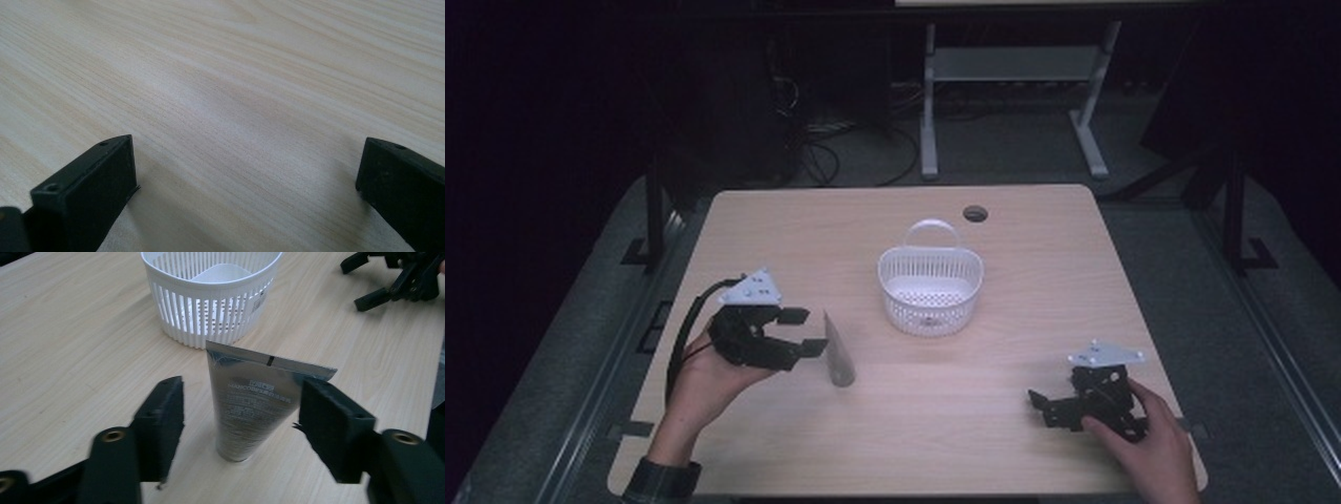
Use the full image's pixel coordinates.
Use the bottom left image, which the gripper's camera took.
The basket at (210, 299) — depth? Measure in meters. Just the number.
0.210
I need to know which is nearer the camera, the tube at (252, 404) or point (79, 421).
tube at (252, 404)
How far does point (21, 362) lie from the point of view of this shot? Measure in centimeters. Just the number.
25.7
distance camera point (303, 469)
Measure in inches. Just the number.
8.6
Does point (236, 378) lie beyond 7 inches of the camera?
No.
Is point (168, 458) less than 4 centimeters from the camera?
No.
